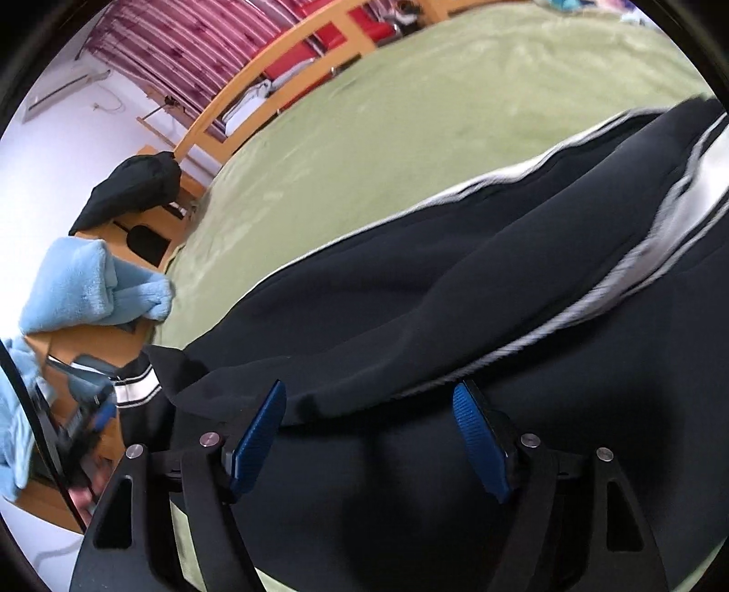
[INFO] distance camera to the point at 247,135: 31.9 in.
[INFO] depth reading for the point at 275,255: 13.7 in.
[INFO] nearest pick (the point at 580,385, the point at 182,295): The point at 580,385.
